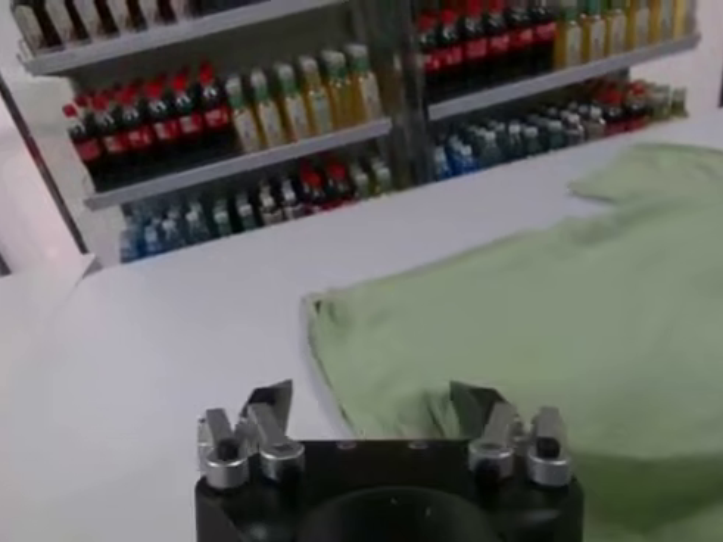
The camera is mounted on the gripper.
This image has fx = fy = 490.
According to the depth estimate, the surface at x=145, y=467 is 0.32 m from the camera.
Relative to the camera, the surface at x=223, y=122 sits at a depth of 1.33 m.
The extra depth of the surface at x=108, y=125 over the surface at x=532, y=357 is 0.94 m.
